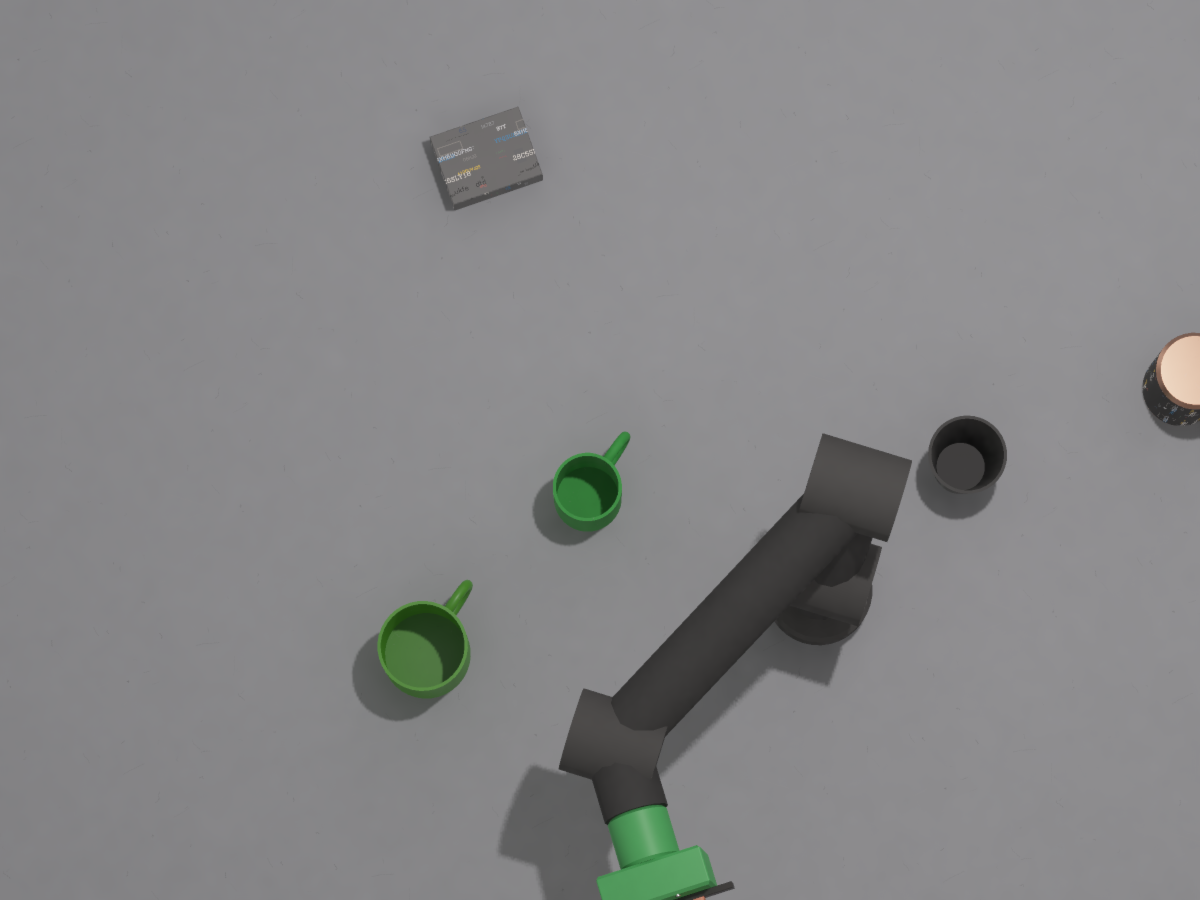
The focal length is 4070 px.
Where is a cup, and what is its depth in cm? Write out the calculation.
Position in the image: (967, 455)
Opposite edges: (928, 454), (1006, 454)
Apparent size = 1006 - 928 = 78 px
Physical size ≈ 7.9 cm
Distance from the camera = focal length · physical size / apparent size = 4070 · 7.9 / 78 = 412.2 cm
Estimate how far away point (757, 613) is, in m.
3.660
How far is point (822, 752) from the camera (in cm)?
391.8
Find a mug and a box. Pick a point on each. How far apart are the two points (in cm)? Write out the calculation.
Mug: pixel (426, 646), depth ≈ 393.1 cm
Box: pixel (486, 158), depth ≈ 397.8 cm
Difference in the image plane ≈ 47.8 cm
Depth difference = 397.8 - 393.1 = 4.7 cm
Total distance = √(difference in the image plane² + depth difference²) = √(47.8² + 4.7²) = 48.0 cm
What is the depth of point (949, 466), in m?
3.956
